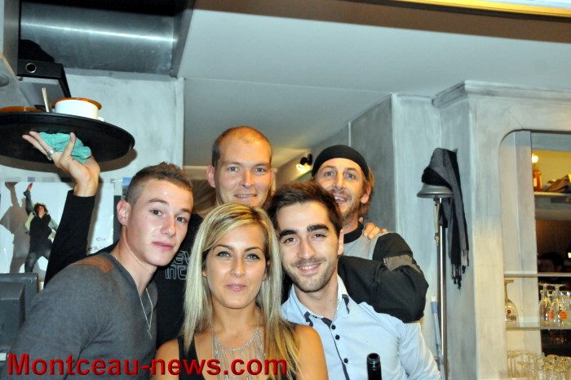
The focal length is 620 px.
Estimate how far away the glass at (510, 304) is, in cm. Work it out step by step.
Opposite edges: (509, 279), (512, 324)
True span ≈ 17.5 cm
Apparent span = √((512 - 509)² + (324 - 279)²) = 45 px
Depth = focal length × true span / apparent span = 620 × 17.5 / 45 = 241.1 cm
